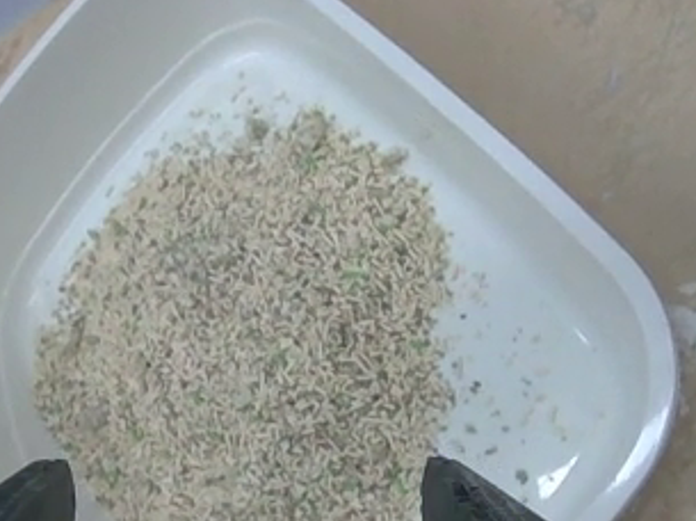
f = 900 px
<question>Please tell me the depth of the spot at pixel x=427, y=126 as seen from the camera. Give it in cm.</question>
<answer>39.8 cm.</answer>
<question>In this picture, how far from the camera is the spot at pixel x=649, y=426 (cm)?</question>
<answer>28.1 cm.</answer>
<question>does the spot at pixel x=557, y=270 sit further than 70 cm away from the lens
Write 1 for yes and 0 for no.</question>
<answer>0</answer>
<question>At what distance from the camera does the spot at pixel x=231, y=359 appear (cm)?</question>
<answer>42.5 cm.</answer>
